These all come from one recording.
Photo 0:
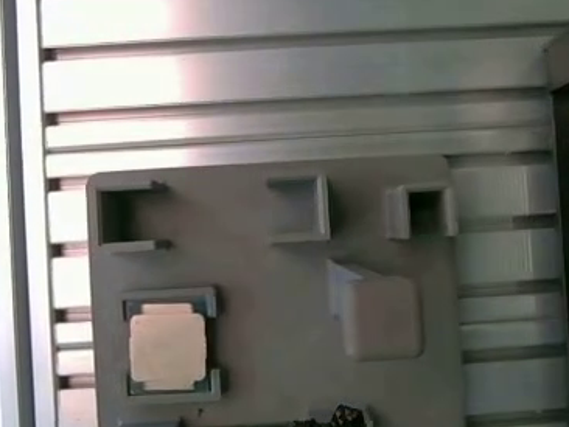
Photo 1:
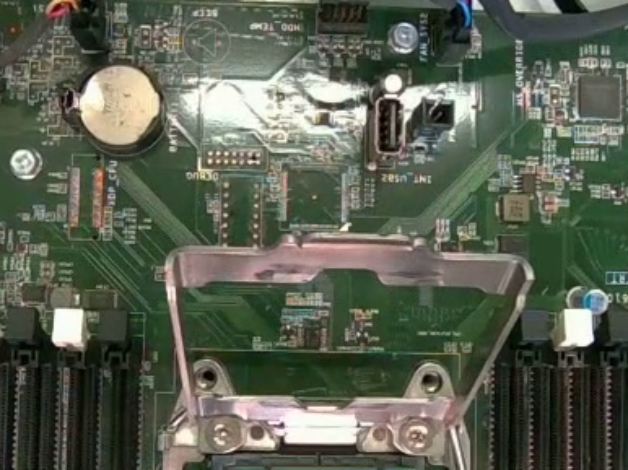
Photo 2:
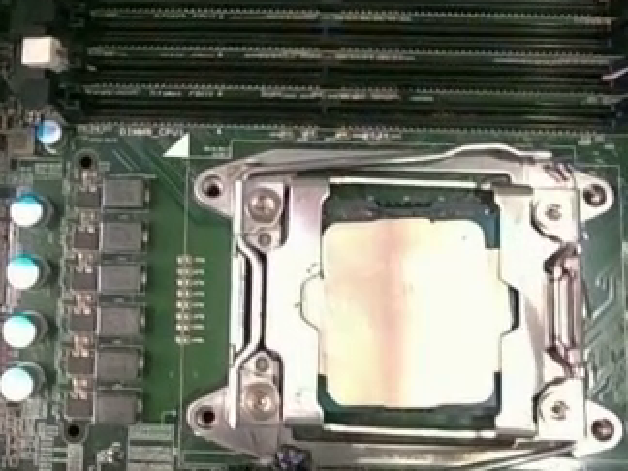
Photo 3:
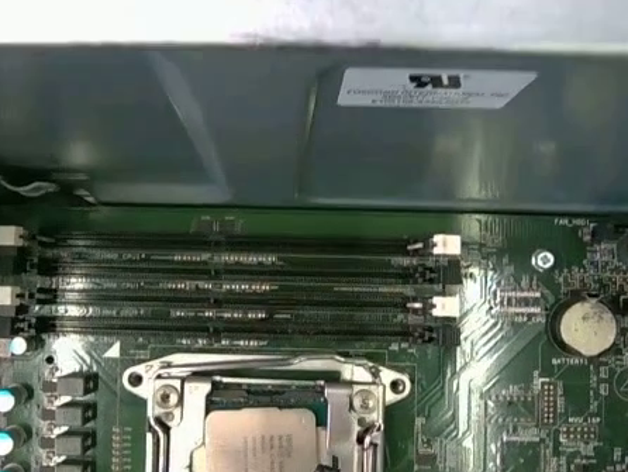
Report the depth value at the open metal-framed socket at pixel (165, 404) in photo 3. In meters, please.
Its depth is about 0.188 m.
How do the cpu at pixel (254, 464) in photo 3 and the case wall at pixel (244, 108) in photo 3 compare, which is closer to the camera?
That would be the case wall.
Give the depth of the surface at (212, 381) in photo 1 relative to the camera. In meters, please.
Depth: 0.156 m.
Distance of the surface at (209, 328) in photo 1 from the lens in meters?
Approximately 0.159 m.
